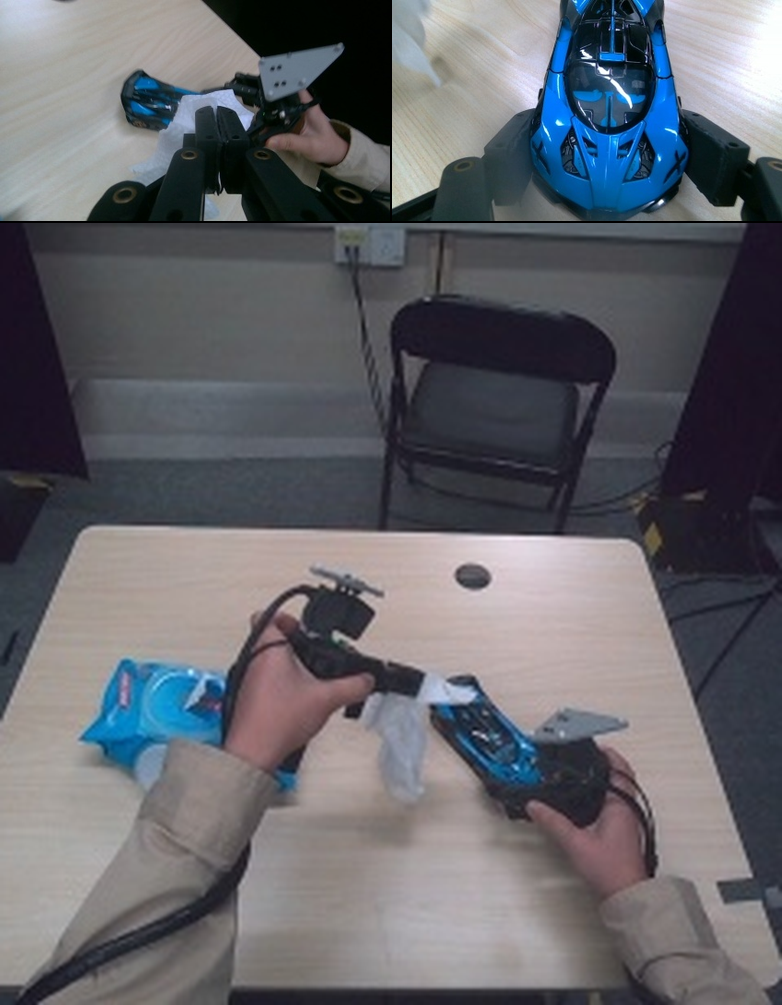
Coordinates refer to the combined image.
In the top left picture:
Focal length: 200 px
What's the distance to the car at (147, 98) from the camera position, in inches? Return JSON.
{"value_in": 9.8}
Please tell me the depth of the spot at pixel (135, 161) as seen from the camera. Give it in inches. Return JSON.
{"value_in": 9.4}
Depth check: is the spot at pixel (330, 152) in front of the spot at pixel (54, 161) from the camera's point of view? Return JSON.
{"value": false}
Tell me the distance from the camera to the spot at pixel (127, 41). Give it in inches. Return JSON.
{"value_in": 12.2}
Could you check if the spot at pixel (282, 122) is closer to the camera than 20 in? Return JSON.
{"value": true}
